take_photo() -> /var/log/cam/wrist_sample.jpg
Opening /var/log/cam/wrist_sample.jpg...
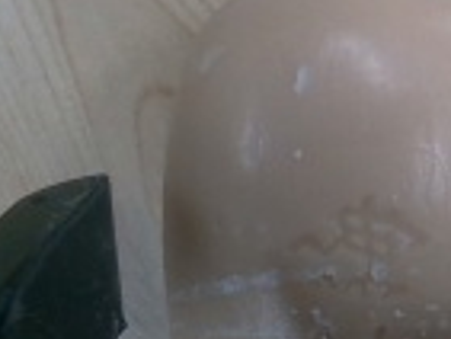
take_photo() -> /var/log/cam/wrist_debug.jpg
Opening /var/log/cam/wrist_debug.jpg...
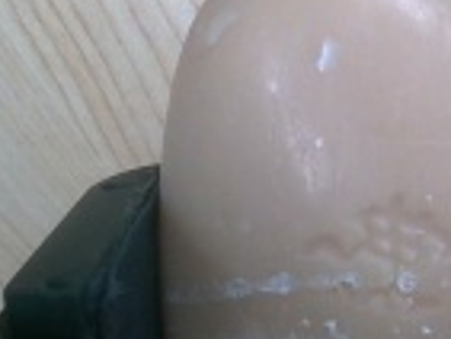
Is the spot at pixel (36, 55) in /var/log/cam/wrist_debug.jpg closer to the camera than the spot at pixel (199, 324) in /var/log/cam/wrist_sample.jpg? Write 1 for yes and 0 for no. 0
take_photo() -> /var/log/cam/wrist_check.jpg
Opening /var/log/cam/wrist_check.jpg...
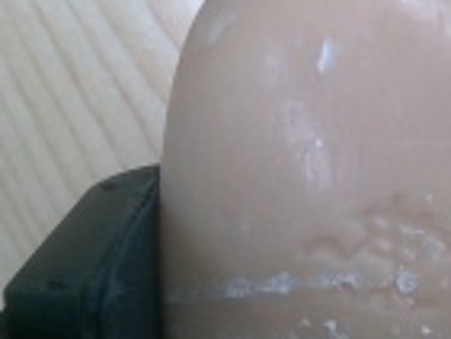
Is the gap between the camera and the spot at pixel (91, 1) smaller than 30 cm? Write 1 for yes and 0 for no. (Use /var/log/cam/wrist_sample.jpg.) 1
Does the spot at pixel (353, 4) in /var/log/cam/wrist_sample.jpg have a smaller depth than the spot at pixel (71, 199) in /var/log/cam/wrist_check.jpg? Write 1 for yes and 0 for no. 1
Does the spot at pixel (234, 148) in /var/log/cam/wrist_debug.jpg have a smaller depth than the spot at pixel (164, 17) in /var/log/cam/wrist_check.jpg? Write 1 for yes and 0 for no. 1
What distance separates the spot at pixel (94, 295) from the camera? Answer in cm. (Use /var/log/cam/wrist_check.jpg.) About 7.2 cm.
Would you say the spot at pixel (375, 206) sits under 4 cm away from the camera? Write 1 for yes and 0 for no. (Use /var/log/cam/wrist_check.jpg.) 0
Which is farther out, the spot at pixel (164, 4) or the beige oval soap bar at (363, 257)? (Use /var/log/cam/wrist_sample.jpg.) The spot at pixel (164, 4).
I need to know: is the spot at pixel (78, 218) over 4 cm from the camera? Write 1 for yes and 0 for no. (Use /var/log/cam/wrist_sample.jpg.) 1
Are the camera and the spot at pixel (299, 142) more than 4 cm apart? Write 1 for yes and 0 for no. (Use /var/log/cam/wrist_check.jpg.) 1
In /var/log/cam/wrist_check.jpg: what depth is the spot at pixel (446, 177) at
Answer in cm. About 7.6 cm.
